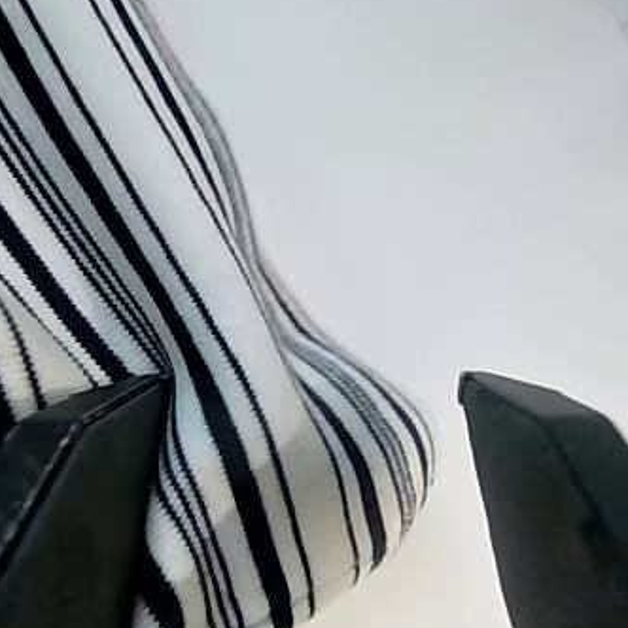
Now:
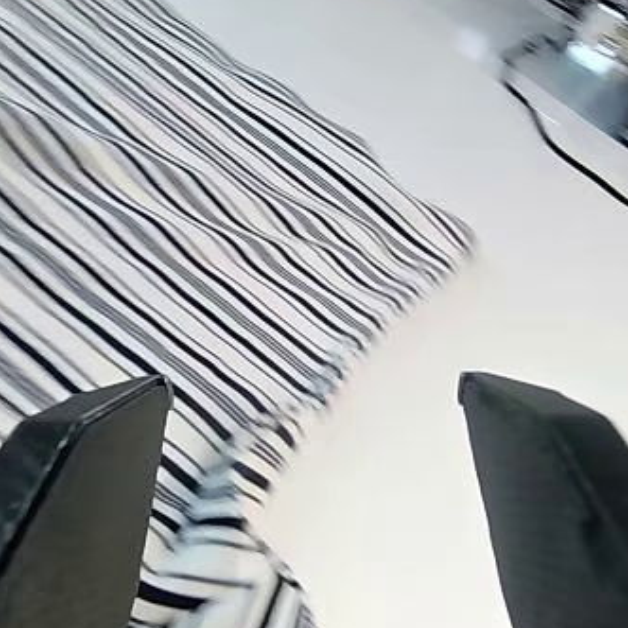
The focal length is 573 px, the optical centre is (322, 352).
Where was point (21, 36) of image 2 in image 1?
out of view
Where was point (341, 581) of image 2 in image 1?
out of view
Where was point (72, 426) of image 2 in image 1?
on the gripper
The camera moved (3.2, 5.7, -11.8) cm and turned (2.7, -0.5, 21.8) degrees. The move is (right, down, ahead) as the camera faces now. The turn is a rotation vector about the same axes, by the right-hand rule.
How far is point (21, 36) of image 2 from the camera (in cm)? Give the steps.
Match in image 1: out of view, so can't triangulate
Estimated depth ≈ 27.2 cm
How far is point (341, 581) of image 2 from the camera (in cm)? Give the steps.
Match in image 1: out of view, so can't triangulate
Estimated depth ≈ 17.7 cm
